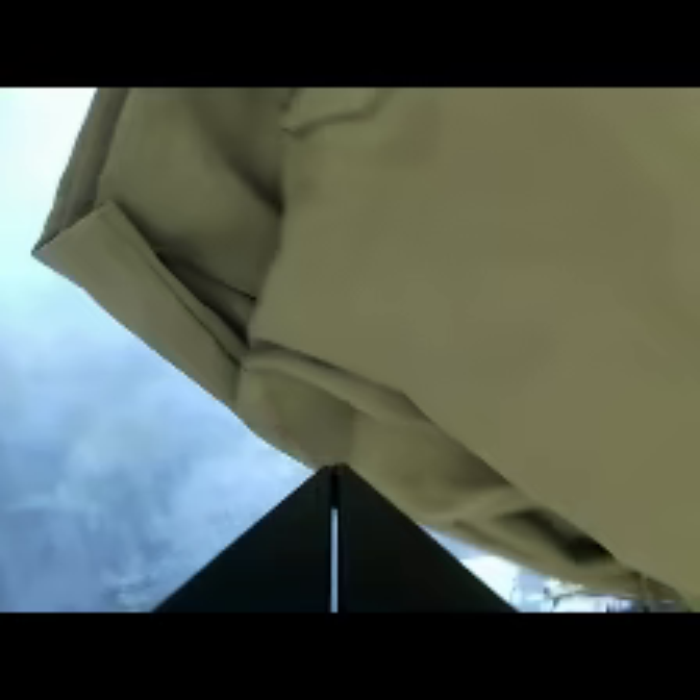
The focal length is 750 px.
Point column 32, row 432 from point column 70, row 298, distance?
Options: 6.8 centimeters | 25.8 centimeters | 13.3 centimeters
Answer: 6.8 centimeters
Let me know the depth of point column 20, row 220.
Options: 160.2 centimeters | 35.3 centimeters | 75.2 centimeters
Answer: 35.3 centimeters
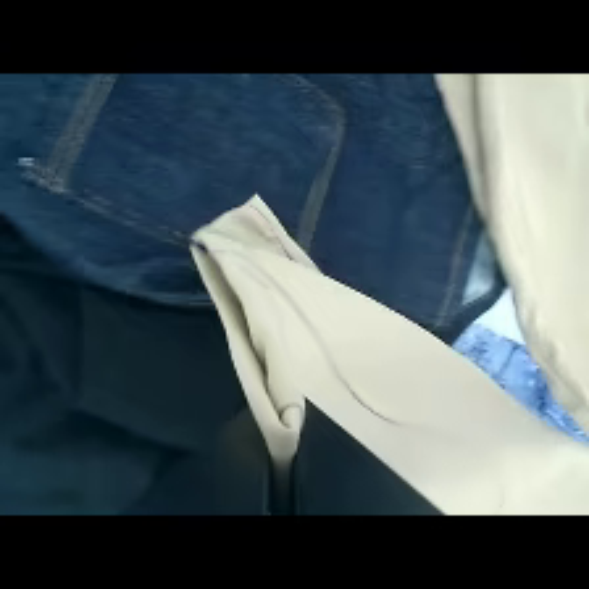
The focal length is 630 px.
Point column 390, row 164 from point column 27, row 414, distance?
Options: 87.3 centimeters | 38.9 centimeters | 58.3 centimeters | 26.0 centimeters
Answer: 26.0 centimeters
Let me know the depth of point column 27, row 414.
Options: 31.8 centimeters | 61.3 centimeters
Answer: 31.8 centimeters
